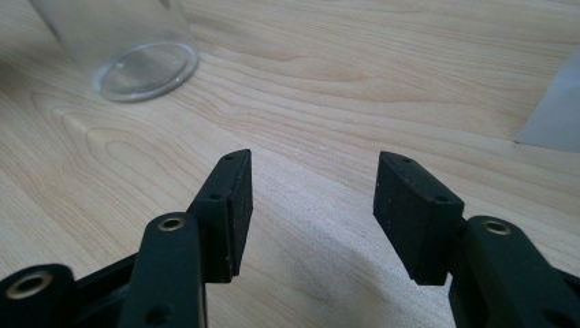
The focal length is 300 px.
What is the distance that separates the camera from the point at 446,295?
0.355 ft

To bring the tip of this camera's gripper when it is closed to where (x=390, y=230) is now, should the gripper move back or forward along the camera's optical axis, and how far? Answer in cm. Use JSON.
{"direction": "back", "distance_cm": 1.9}

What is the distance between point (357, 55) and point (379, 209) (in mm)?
142

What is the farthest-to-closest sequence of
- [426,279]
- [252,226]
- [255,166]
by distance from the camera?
[255,166] → [252,226] → [426,279]

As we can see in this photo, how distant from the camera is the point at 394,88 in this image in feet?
0.60

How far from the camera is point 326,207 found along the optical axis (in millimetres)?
135

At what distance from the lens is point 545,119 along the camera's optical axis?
0.442 ft

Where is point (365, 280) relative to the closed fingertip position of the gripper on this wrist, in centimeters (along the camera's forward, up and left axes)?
(0.2, -3.6, -2.1)

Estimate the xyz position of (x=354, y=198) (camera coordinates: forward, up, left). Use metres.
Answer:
(0.137, -0.016, -0.030)

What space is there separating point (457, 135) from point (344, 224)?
0.08 meters

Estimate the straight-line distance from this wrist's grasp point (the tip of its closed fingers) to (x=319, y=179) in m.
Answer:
0.03

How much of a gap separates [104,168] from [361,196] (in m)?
0.14

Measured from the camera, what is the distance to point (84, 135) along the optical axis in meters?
0.18

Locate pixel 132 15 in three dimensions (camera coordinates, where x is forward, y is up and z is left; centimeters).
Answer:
(15.8, 8.0, 8.4)

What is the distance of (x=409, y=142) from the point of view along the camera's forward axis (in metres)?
0.15

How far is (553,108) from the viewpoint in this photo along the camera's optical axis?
130 millimetres

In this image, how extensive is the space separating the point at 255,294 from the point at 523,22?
0.26 metres

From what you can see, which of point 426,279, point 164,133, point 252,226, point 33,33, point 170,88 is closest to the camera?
point 426,279

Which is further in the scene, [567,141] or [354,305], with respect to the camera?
[567,141]

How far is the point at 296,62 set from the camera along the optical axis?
0.685 feet

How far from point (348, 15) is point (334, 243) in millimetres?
198

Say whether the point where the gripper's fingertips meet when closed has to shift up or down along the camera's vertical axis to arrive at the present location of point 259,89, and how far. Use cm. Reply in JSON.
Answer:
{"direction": "up", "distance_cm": 5.7}

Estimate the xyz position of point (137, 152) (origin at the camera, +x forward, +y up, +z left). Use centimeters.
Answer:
(16.8, 0.7, 8.6)

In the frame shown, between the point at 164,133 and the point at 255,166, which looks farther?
the point at 164,133

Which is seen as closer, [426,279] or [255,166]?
[426,279]

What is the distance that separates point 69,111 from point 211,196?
18.2 cm

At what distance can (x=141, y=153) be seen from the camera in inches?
6.56
